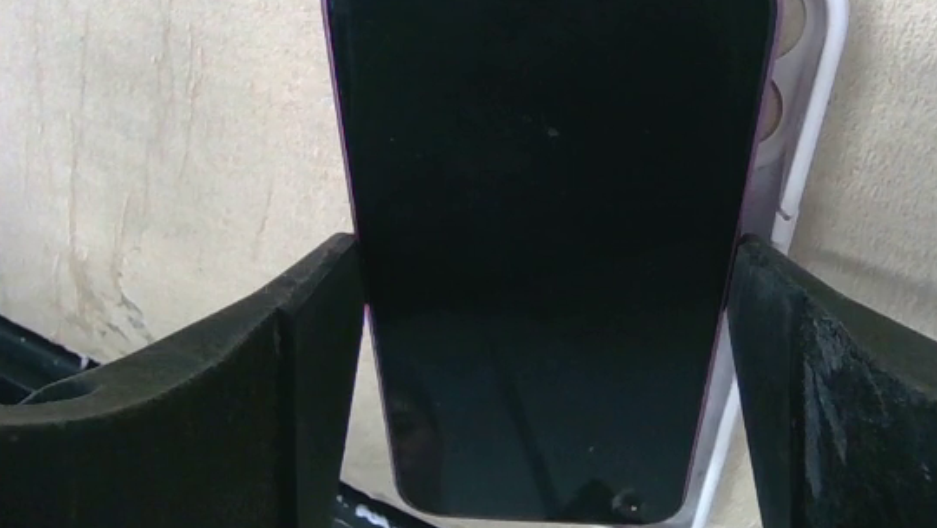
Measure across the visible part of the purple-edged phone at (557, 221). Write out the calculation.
Physical size ≈ 6.8 cm
Edge pixels: (354, 213), (737, 229)
Size in pixels = √((737 − 354)² + (229 − 213)²) = 383 px
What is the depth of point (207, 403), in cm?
7.8
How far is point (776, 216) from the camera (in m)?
0.154
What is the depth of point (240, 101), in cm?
20.8
